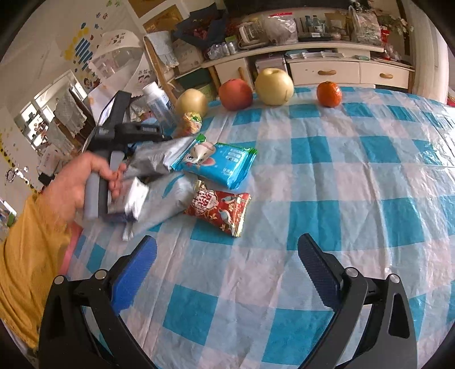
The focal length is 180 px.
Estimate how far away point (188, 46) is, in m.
1.10
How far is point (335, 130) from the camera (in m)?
0.23
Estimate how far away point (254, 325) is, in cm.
11.9
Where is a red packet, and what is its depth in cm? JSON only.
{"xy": [219, 207], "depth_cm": 19.1}
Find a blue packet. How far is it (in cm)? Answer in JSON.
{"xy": [222, 164], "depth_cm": 22.9}
